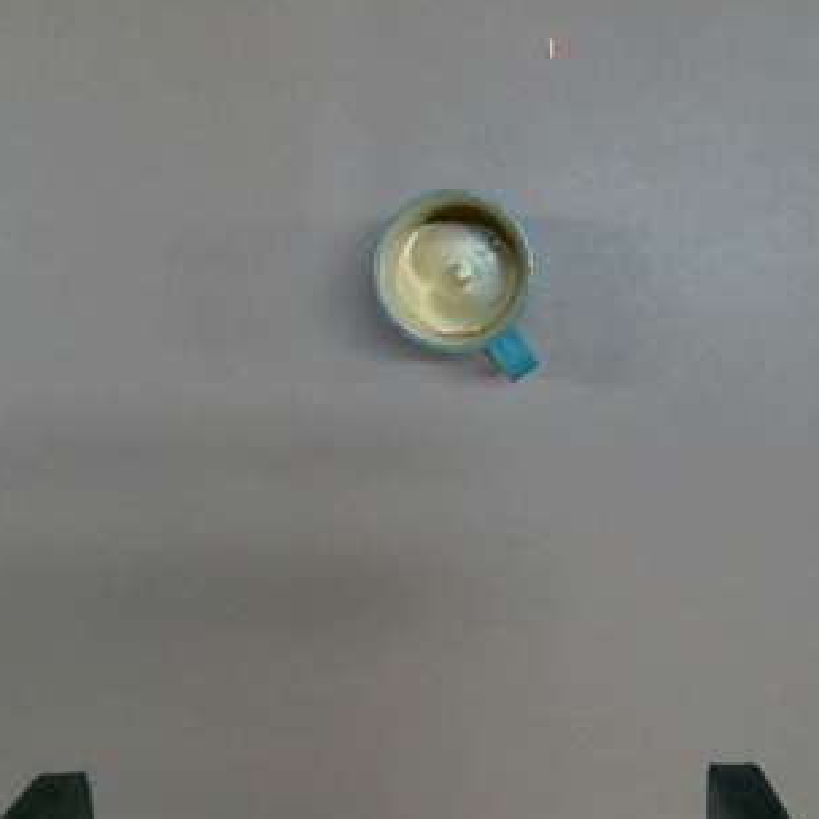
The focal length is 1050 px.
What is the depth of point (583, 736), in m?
0.64
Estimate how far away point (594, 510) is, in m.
0.63
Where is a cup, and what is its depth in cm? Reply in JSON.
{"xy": [453, 262], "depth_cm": 61.5}
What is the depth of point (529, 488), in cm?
63.0
